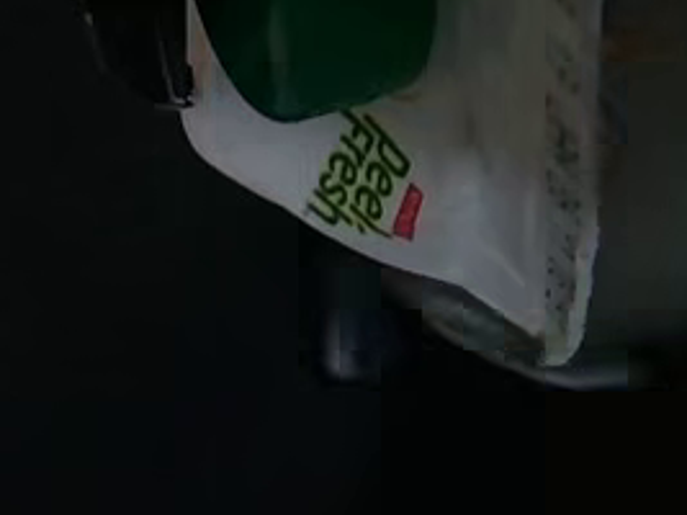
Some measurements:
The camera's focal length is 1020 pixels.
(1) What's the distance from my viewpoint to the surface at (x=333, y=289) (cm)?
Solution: I'd say 58.3 cm.
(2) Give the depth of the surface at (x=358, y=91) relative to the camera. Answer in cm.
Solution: 8.4 cm from the camera.
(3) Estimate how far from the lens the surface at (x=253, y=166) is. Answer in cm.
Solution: I'd say 12.1 cm.
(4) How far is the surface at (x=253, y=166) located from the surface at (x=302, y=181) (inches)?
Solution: I'd say 0.3 in.
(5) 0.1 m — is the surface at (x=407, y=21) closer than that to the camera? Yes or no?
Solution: yes
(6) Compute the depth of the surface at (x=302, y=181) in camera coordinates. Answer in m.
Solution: 0.118 m from the camera.
